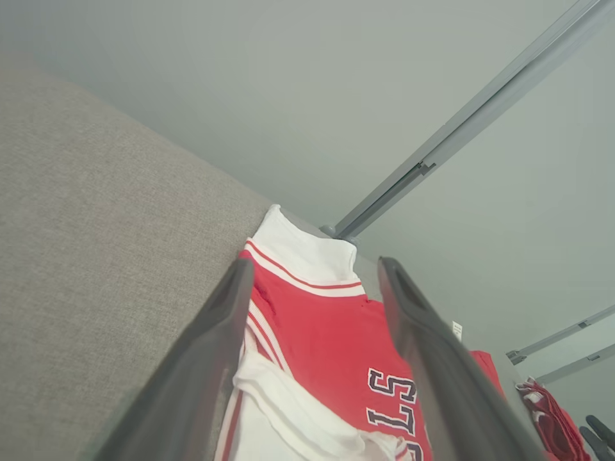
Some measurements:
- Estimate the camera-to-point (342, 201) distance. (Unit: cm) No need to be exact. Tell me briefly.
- Its depth is about 71 cm.
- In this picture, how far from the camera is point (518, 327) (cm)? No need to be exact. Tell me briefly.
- Somewhere near 105 cm.
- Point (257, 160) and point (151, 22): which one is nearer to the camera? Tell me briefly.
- Point (151, 22) is closest.
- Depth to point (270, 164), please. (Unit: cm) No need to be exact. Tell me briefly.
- Estimated at 64 cm.
